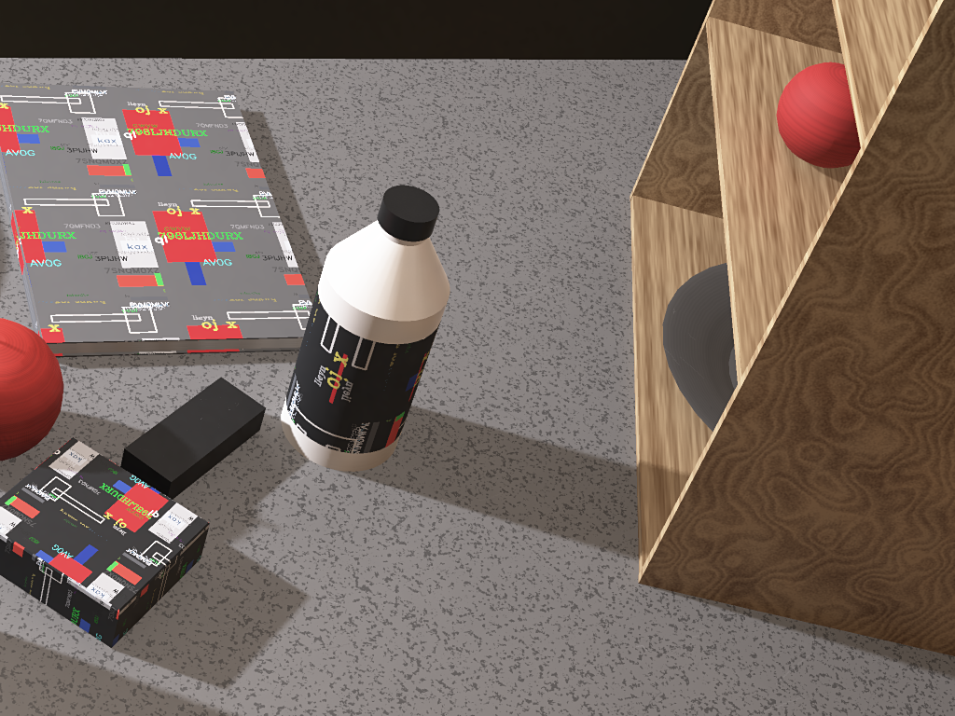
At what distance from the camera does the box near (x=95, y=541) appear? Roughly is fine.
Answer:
about 87 centimetres
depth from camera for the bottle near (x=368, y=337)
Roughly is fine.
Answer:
about 93 centimetres
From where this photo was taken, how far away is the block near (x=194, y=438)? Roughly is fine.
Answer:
about 95 centimetres
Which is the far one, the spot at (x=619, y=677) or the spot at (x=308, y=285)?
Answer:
the spot at (x=308, y=285)
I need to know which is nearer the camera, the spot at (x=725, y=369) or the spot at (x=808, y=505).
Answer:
the spot at (x=808, y=505)
